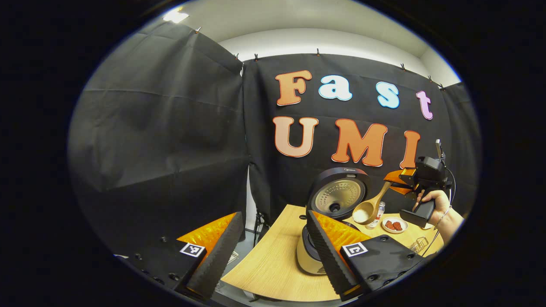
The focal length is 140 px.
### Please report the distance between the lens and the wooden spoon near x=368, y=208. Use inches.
11.7

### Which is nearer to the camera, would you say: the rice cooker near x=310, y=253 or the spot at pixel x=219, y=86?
rice cooker near x=310, y=253

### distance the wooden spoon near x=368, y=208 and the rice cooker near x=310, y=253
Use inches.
8.7

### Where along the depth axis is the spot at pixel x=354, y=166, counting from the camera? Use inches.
30.9

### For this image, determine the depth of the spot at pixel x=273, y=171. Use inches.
43.2

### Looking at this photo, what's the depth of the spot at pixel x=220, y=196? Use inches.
31.4

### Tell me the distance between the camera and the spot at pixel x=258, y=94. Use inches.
39.6

